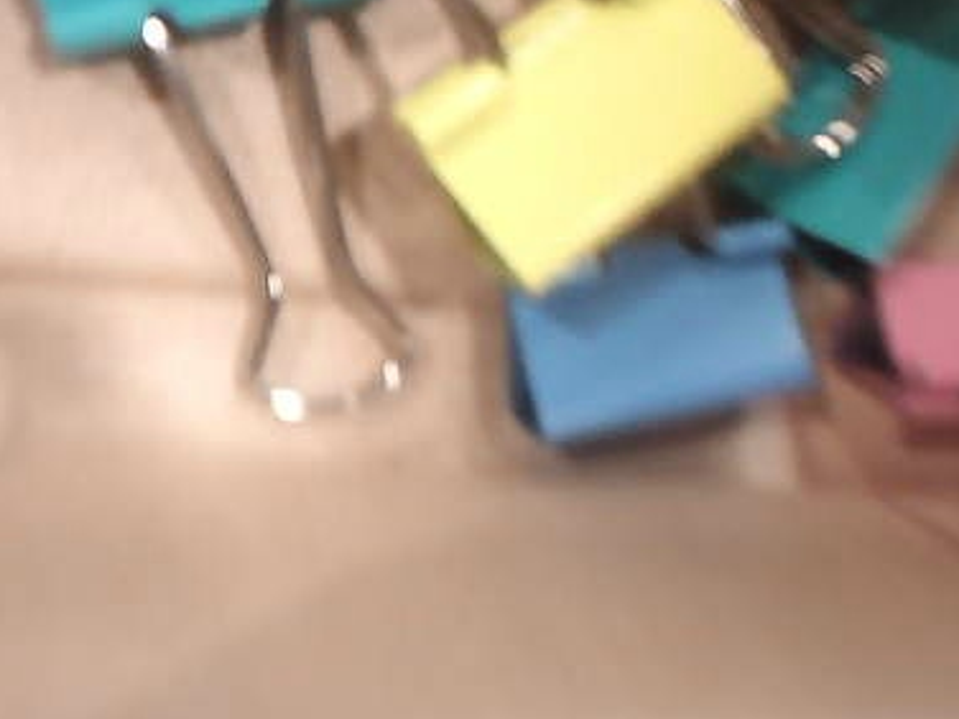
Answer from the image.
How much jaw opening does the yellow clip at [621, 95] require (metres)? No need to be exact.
It measures about 0.02m.
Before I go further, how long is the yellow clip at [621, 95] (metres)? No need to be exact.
Around 0.03m, longest side.
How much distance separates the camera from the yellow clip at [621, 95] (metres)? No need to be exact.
Looks like 0.09m.
